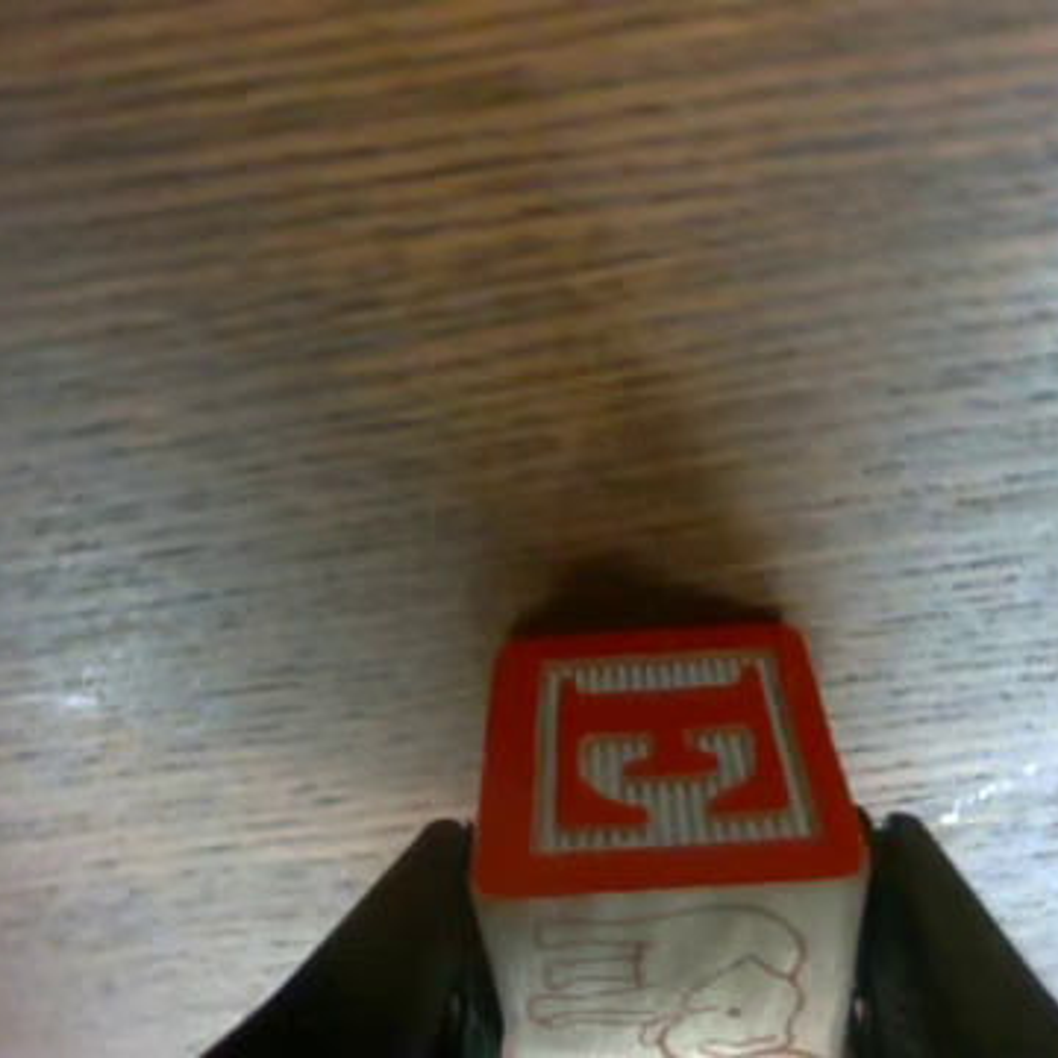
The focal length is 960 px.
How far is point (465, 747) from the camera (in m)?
0.103
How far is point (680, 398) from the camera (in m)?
0.082
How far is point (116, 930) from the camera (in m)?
0.117
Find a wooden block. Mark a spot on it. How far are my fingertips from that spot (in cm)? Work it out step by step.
Where the fingertips would meet: pixel (612, 875), depth: about 9.5 cm
Wooden block: pixel (671, 839), depth: about 7.3 cm
Ahead = object depth - fingertip depth = 7.3 - 9.5 = -2.2 cm
Right of the fingertips: about 0.5 cm
Down from the fingertips: about -1.1 cm
Total distance = sqrt(ahead^2 + right^2 + down^2) = sqrt((-2.2)^2 + 0.5^2 + (-1.1)^2) = 2.5 cm
